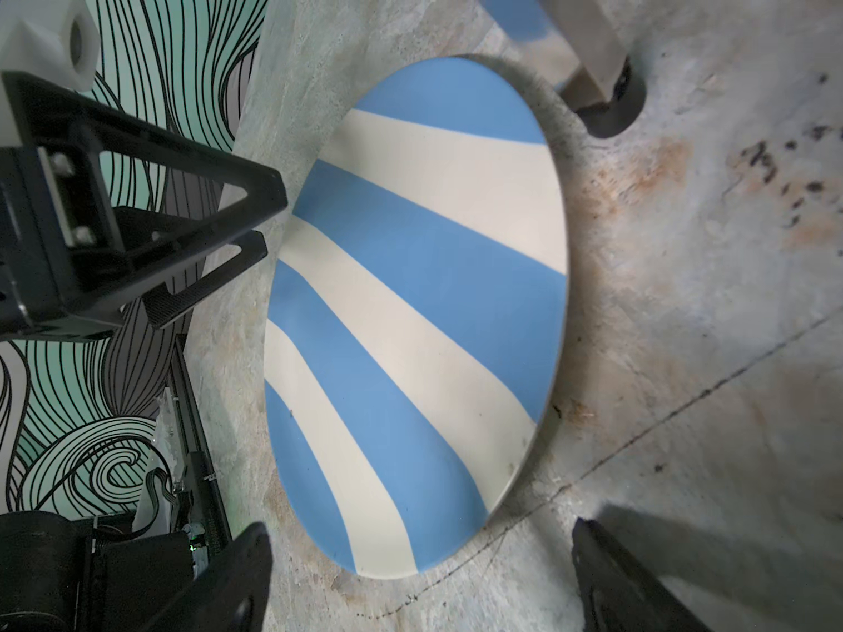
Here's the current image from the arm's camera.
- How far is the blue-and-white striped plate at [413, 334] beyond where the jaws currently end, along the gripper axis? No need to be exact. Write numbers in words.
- Three inches
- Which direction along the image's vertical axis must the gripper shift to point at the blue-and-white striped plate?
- Up
